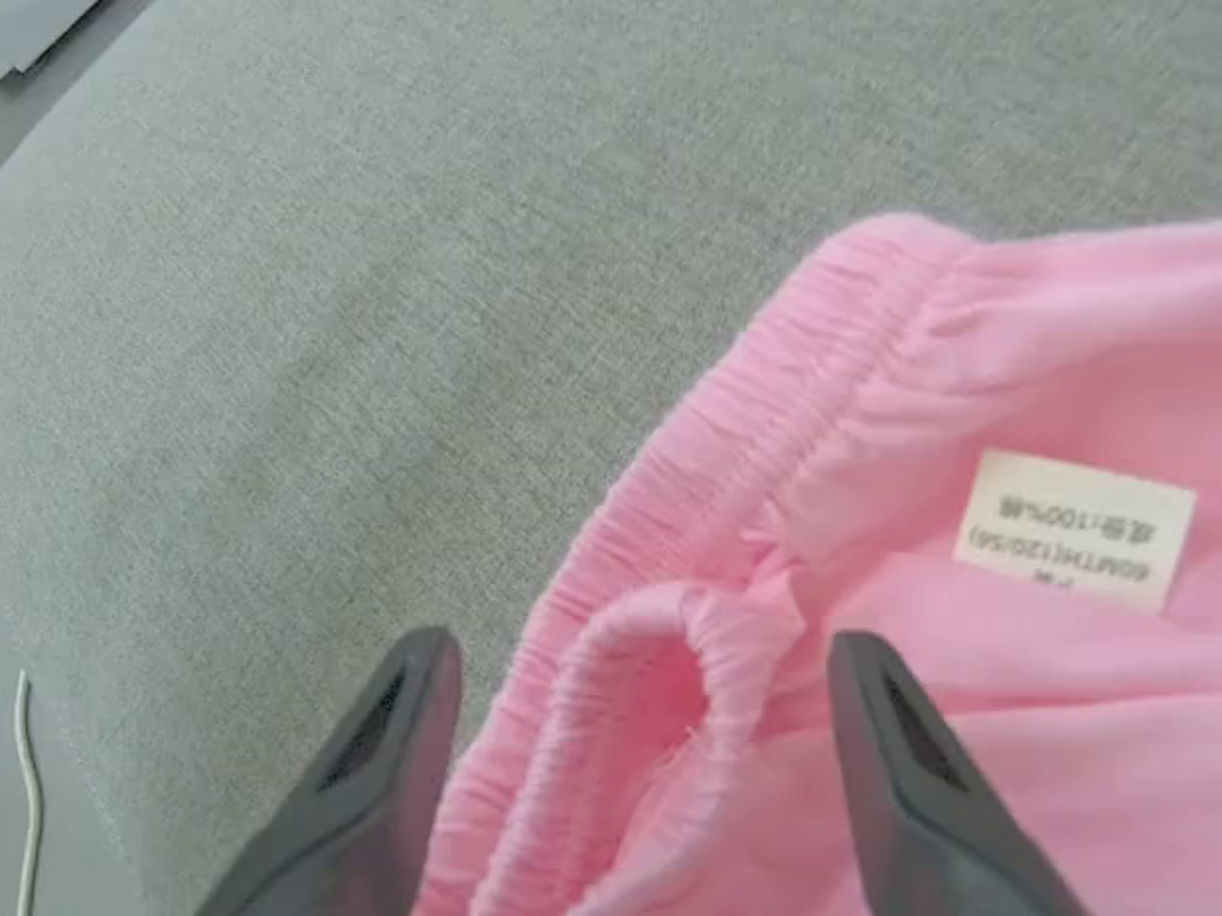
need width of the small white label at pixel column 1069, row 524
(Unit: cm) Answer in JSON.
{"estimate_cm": 1.5}
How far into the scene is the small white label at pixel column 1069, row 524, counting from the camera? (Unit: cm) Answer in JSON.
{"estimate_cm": 12.3}
